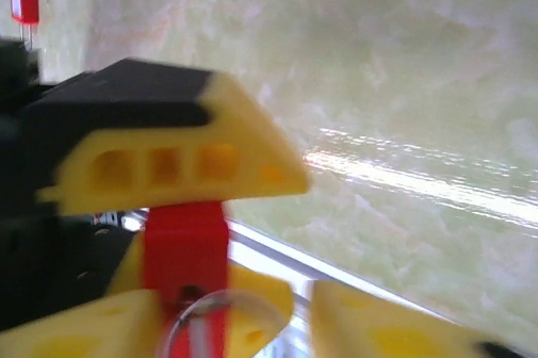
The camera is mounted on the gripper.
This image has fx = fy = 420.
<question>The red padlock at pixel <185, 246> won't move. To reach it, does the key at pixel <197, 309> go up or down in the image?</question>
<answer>up</answer>
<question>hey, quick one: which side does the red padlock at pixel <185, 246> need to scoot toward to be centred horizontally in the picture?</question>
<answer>right</answer>
